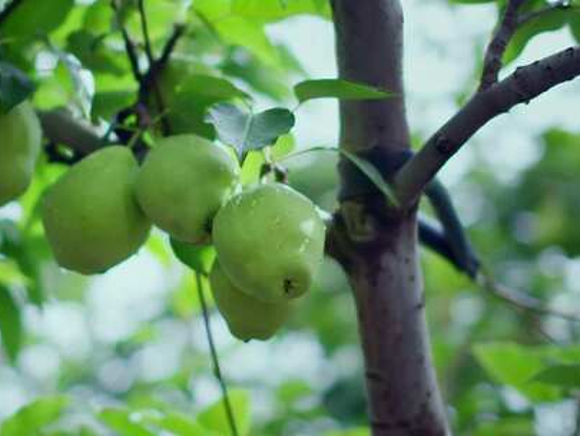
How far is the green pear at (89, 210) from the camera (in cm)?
152.6
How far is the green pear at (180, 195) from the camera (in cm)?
149.3
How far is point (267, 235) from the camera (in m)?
1.45
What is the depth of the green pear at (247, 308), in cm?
151.0
